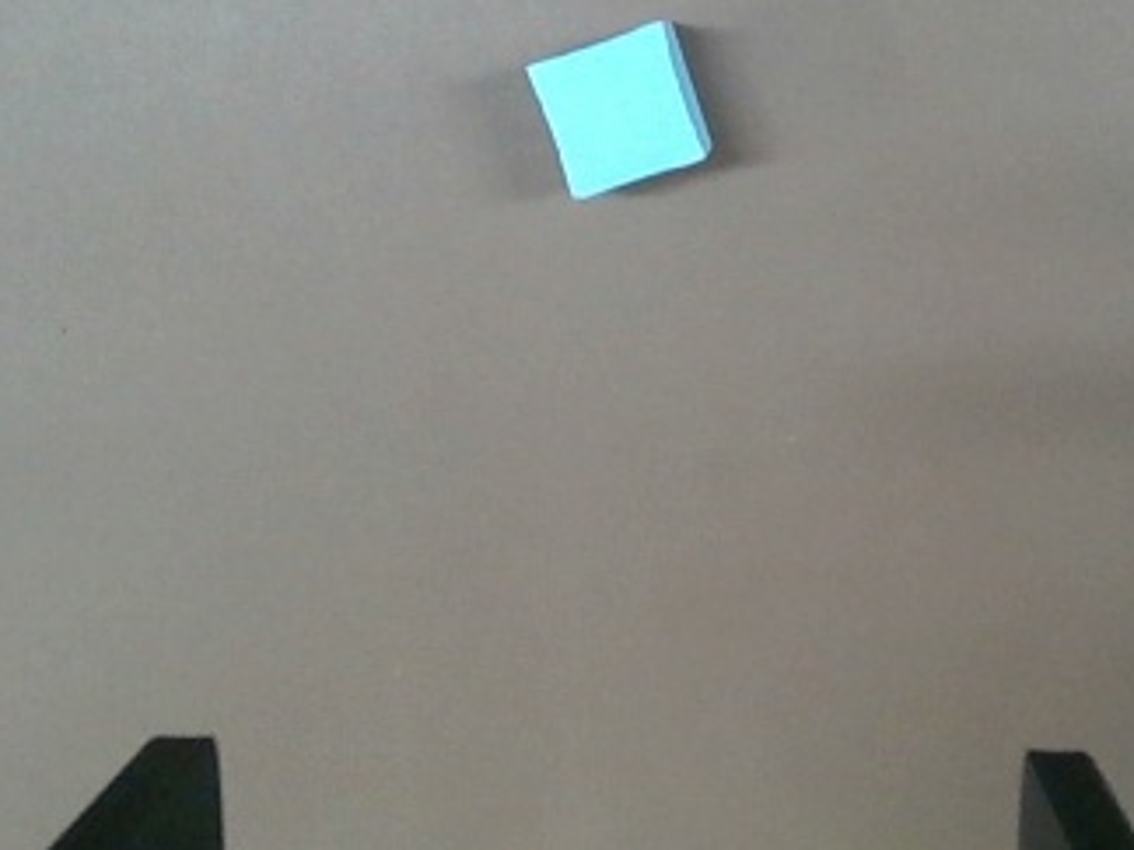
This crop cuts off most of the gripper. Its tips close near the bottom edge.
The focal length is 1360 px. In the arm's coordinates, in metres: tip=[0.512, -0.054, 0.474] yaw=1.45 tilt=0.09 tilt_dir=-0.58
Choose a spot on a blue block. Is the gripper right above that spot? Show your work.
Blue block: at (621, 110)
Spot straight below the gripper: (726, 275)
Offset right in the image ≈ -0.041 m
Offset up in the image ≈ 0.079 m
Image right, in the arm's axes = (cos(yaw), sin(yaw)) = (cos(1.45), sin(1.45)) = (0.121, 0.993)
Image up, in the arm's axes = (-sin(yaw), cos(yaw)) = (-0.993, 0.121)
Move = offset right × image right + offset up × image up = -0.041 × (0.121, 0.993) + 0.079 × (-0.993, 0.121) = (-0.083, -0.031) m
Target = tip + move = (0.512, -0.054) + (-0.083, -0.031) = (0.429, -0.085) m
Distance to move = √((-0.083)² + (-0.031)²) = 0.089 m
Lined up (within 0.02 m)? 0.089 ≥ 0.02, so no
